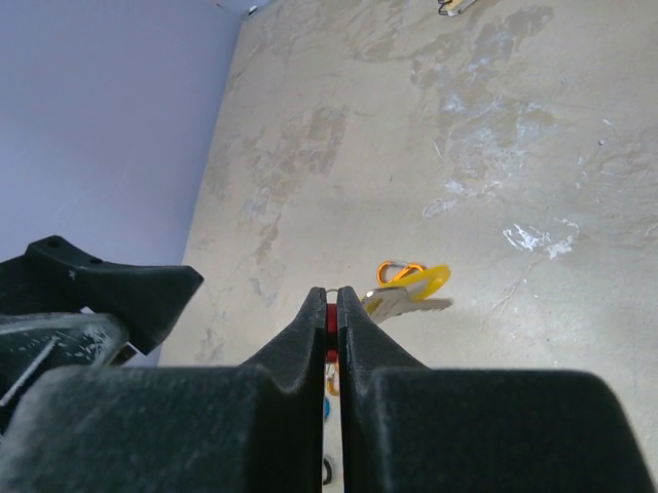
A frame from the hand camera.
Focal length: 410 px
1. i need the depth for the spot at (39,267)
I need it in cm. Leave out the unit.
24.9
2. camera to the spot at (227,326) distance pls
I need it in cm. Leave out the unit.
55.8
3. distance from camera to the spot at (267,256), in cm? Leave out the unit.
51.0
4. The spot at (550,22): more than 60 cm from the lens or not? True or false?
false
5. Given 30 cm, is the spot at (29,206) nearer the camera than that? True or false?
false
